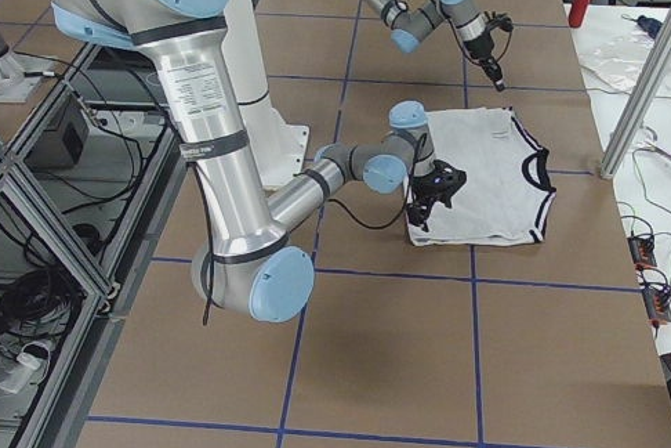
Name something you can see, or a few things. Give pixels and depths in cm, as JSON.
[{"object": "clear plastic sheet", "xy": [620, 57], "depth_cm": 197.0}]
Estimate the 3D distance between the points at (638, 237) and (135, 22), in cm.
128.9
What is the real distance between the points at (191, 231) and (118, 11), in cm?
75.1
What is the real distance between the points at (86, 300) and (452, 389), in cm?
166.5
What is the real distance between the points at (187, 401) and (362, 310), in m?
0.42
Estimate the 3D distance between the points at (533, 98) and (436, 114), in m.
0.33
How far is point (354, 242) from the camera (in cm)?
130.3
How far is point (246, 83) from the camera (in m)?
1.23
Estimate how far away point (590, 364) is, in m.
1.11
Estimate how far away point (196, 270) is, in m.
0.81
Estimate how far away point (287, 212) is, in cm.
95.3
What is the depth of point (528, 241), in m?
1.30
